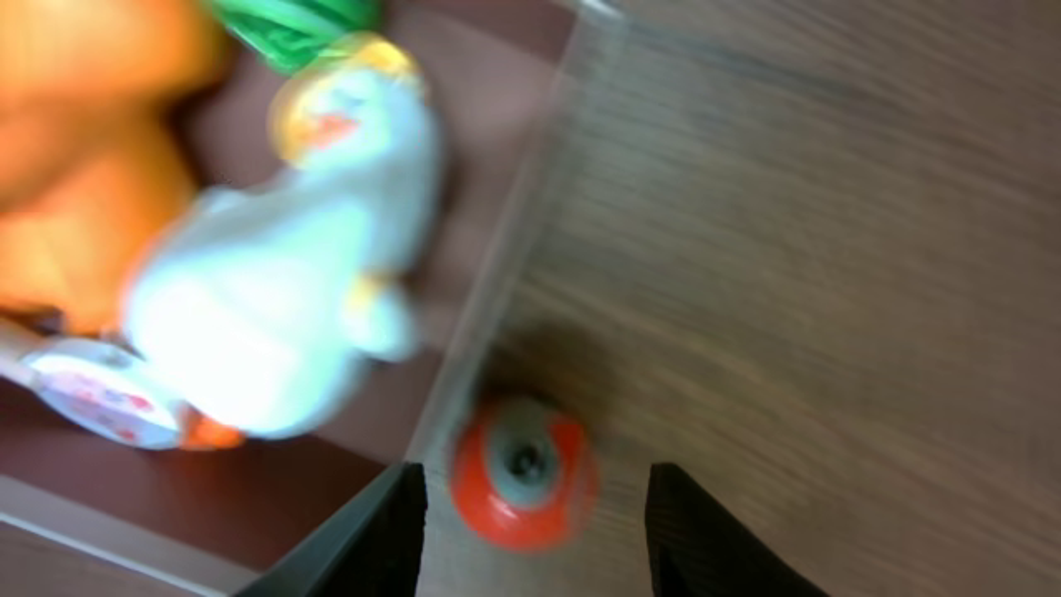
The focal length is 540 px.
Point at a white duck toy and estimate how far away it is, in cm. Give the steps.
Position in the image: (267, 304)
Edges: (197, 409), (433, 115)
Apparent size = √((433 − 197)² + (409 − 115)²) = 377 px
Actual size ≈ 12.0 cm
Depth = focal length × actual size ÷ apparent size = 540 × 12.0 ÷ 377 = 17.2 cm
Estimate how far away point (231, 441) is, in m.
0.19
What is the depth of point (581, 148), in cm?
21.4
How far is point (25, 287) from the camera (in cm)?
17.3
